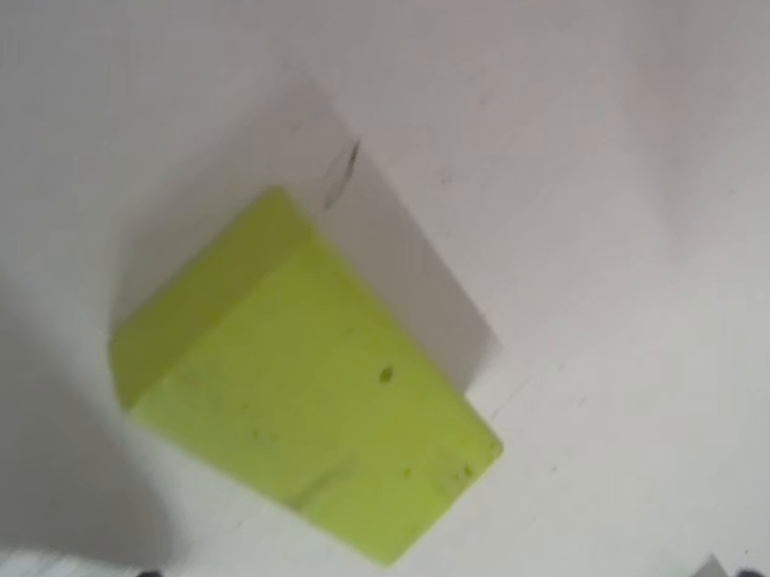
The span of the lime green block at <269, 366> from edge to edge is 3.0 centimeters.
